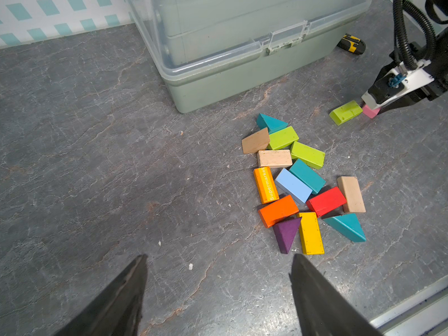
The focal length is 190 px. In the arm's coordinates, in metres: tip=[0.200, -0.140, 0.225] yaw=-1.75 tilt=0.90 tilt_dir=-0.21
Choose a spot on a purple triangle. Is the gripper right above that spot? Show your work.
Purple triangle: pixel (286, 229)
Going straight down, the gripper lands at: (214, 259)
Error right in the picture: about 0.109 m
Error up in the picture: about 0.039 m
Picture right, in the arm's axes = (cos(yaw), sin(yaw)) = (cos(-1.75), sin(-1.75)) = (-0.178, -0.984)
Picture up, in the arm's axes = (-sin(yaw), cos(yaw)) = (0.984, -0.178)
Move = error right * picture right + error up * picture up = 0.109 * (-0.178, -0.984) + 0.039 * (0.984, -0.178) = (0.019, -0.114) m
Goal = tip + move = (0.200, -0.140) + (0.019, -0.114) = (0.219, -0.254) m
Length of the move = sqrt(0.019^2 + (-0.114)^2) = 0.116 m
Lined up (within 0.02 m)? 0.116 >= 0.02, so no
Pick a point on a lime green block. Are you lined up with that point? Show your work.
Lime green block: pixel (303, 152)
Going straight down, the gripper lands at: (214, 259)
Error right in the picture: about 0.165 m
Error up in the picture: about 0.169 m
Picture right, in the arm's axes = (cos(yaw), sin(yaw)) = (cos(-1.75), sin(-1.75)) = (-0.178, -0.984)
Picture up, in the arm's axes = (-sin(yaw), cos(yaw)) = (0.984, -0.178)
Move = error right * picture right + error up * picture up = 0.165 * (-0.178, -0.984) + 0.169 * (0.984, -0.178) = (0.137, -0.192) m
Goal = tip + move = (0.200, -0.140) + (0.137, -0.192) = (0.337, -0.332) m
Length of the move = sqrt(0.137^2 + (-0.192)^2) = 0.236 m
Lined up (within 0.02 m)? 0.236 >= 0.02, so no
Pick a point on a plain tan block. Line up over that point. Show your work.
Plain tan block: pixel (273, 159)
Going straight down, the gripper lands at: (214, 259)
Error right in the picture: about 0.107 m
Error up in the picture: about 0.156 m
Picture right, in the arm's axes = (cos(yaw), sin(yaw)) = (cos(-1.75), sin(-1.75)) = (-0.178, -0.984)
Picture up, in the arm's axes = (-sin(yaw), cos(yaw)) = (0.984, -0.178)
Move = error right * picture right + error up * picture up = 0.107 * (-0.178, -0.984) + 0.156 * (0.984, -0.178) = (0.134, -0.133) m
Goal = tip + move = (0.200, -0.140) + (0.134, -0.133) = (0.334, -0.273) m
Length of the move = sqrt(0.134^2 + (-0.133)^2) = 0.189 m
Lined up to begin with (within 0.02 m)? 0.189 >= 0.02, so no
